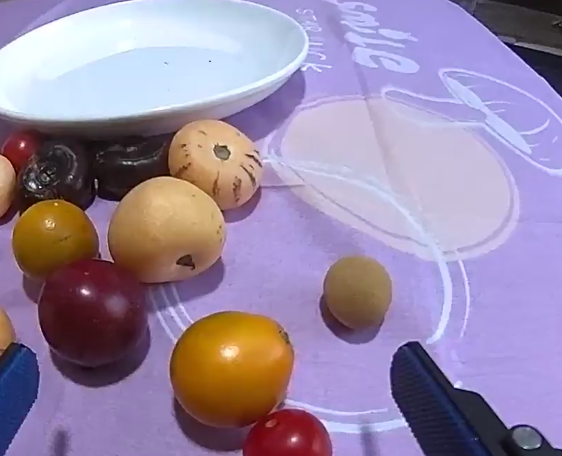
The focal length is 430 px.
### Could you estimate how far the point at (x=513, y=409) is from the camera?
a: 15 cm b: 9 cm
a

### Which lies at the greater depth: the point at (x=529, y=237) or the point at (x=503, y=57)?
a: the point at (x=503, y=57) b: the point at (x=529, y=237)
a

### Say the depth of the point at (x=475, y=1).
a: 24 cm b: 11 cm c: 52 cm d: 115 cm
d

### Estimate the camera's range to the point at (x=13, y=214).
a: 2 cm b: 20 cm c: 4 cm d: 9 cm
b

